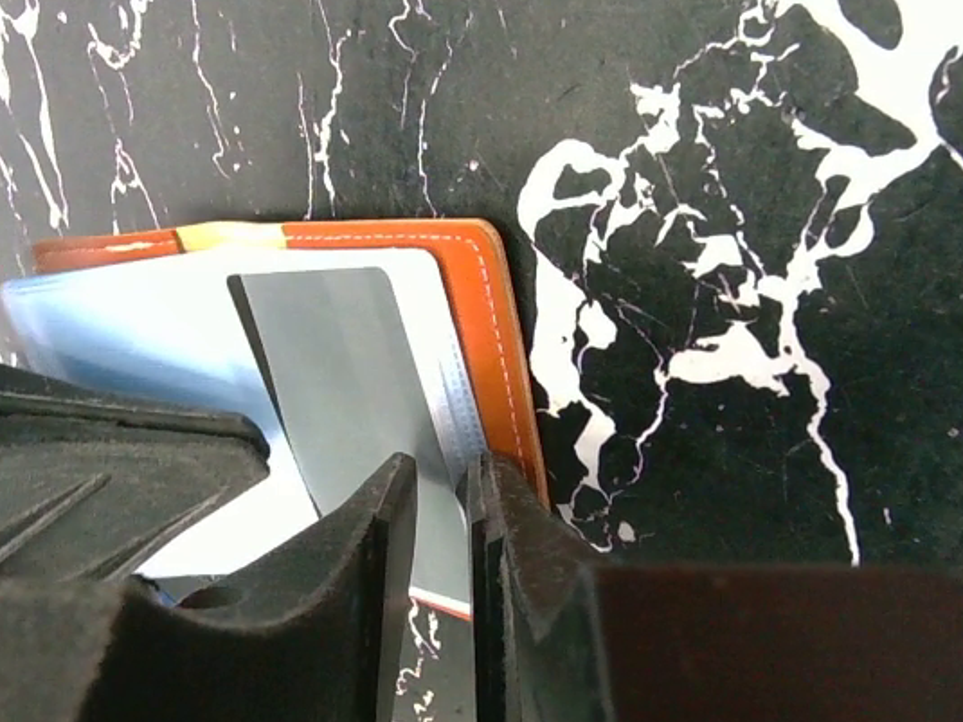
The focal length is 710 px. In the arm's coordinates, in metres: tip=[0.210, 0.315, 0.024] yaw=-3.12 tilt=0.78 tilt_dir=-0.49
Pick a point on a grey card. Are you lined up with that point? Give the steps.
Grey card: pixel (324, 330)
Spot straight below the gripper: (455, 457)
Offset right in the image ≈ -0.036 m
Offset up in the image ≈ 0.020 m
Image right, in the arm's axes = (cos(yaw), sin(yaw)) = (cos(-3.12), sin(-3.12)) = (-1.000, -0.022)
Image up, in the arm's axes = (-sin(yaw), cos(yaw)) = (0.022, -1.000)
Move = offset right × image right + offset up × image up = -0.036 × (-1.000, -0.022) + 0.020 × (0.022, -1.000) = (0.036, -0.019) m
New position = tip + move = (0.210, 0.315) + (0.036, -0.019) = (0.246, 0.296) m
Length of the move = √(0.036² + (-0.019)²) = 0.041 m
Lined up (within 0.02 m)? 0.041 ≥ 0.02, so no
